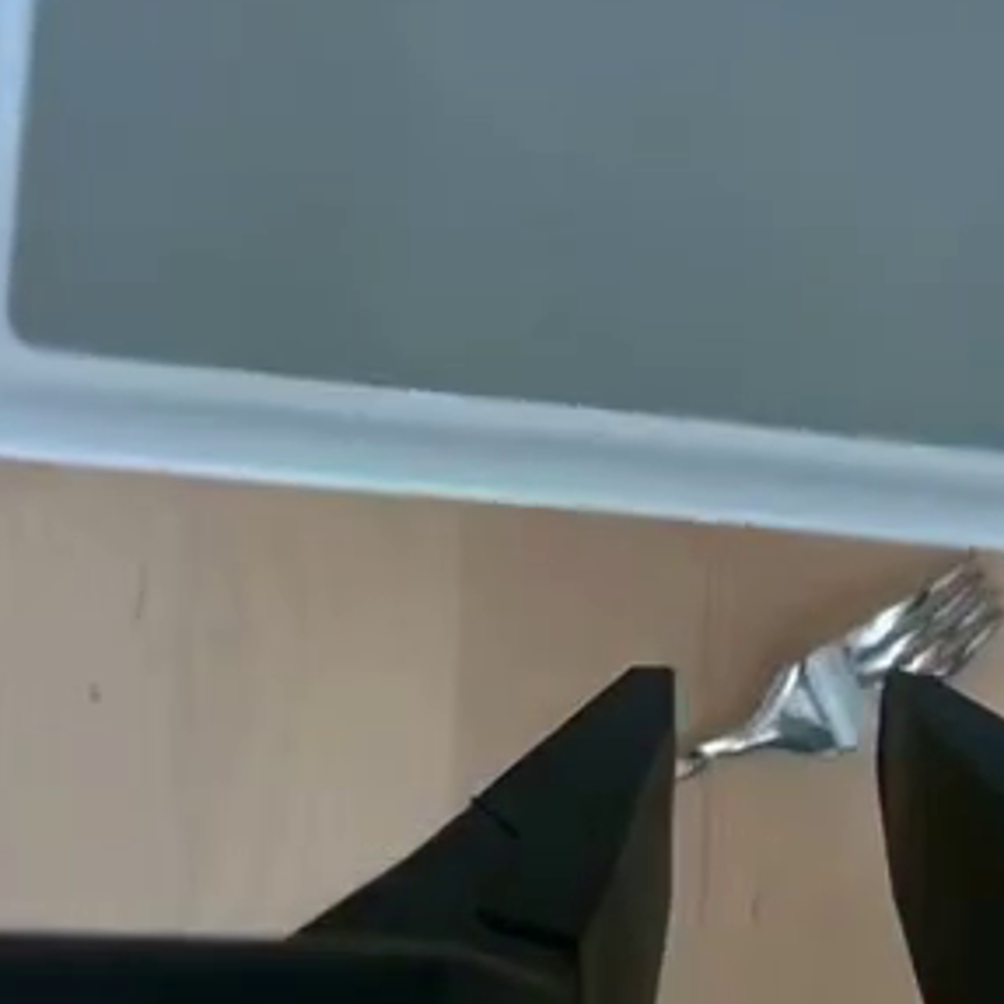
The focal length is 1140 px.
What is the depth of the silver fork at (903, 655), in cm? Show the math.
Real span ≈ 5.9 cm
Opposite edges: (749, 752), (998, 596)
Apparent span = √((998 − 749)² + (752 − 596)²) = 294 px
Distance from the camera = focal length × real span / apparent span = 1140 × 5.9 / 294 = 22.9 cm
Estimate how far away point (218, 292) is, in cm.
19.9
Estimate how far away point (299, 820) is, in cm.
20.7
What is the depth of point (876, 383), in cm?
21.9
